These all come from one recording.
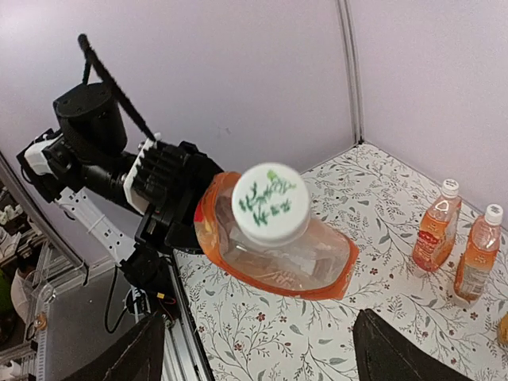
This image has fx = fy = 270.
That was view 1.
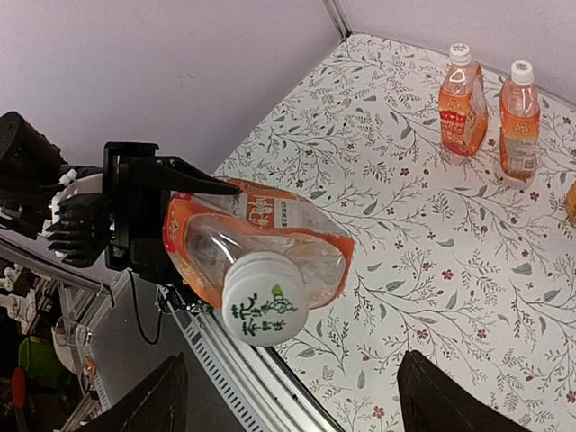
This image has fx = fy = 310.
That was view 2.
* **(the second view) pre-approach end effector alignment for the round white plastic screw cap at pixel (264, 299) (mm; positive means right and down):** -9, -22
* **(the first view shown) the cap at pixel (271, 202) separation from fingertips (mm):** 57
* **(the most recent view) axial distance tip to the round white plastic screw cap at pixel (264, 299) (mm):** 13
